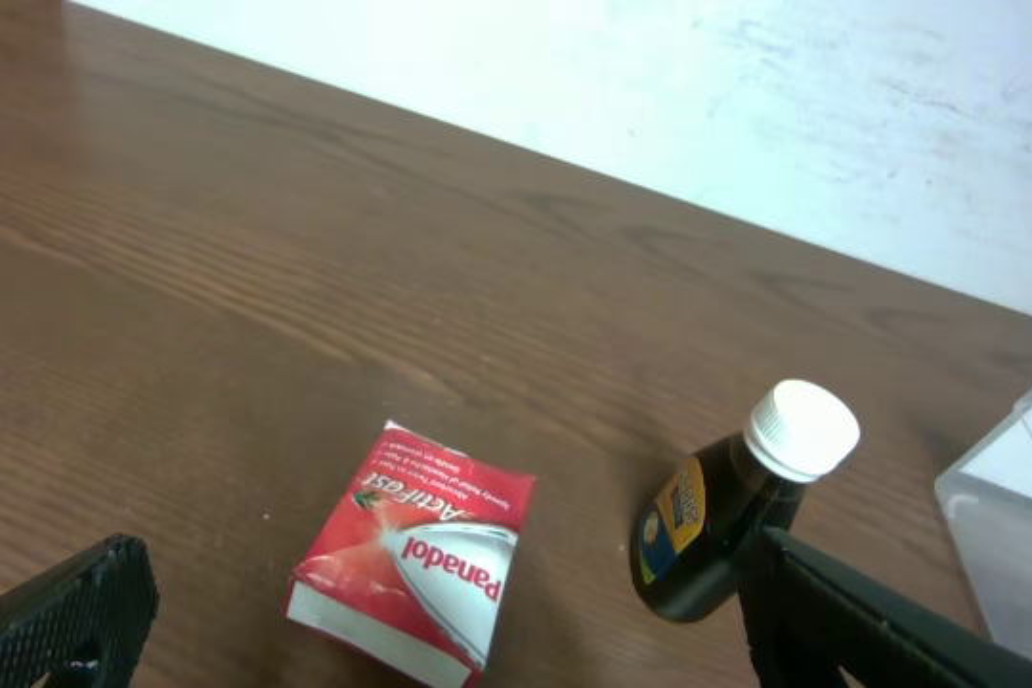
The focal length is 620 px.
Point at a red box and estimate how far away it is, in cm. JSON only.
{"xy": [400, 574], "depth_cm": 21.7}
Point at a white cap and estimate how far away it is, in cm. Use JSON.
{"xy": [803, 432], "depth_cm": 20.3}
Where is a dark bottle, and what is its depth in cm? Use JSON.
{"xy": [736, 490], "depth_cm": 22.1}
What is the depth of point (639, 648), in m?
0.25
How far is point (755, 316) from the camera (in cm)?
46.3
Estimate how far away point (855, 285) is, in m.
0.54
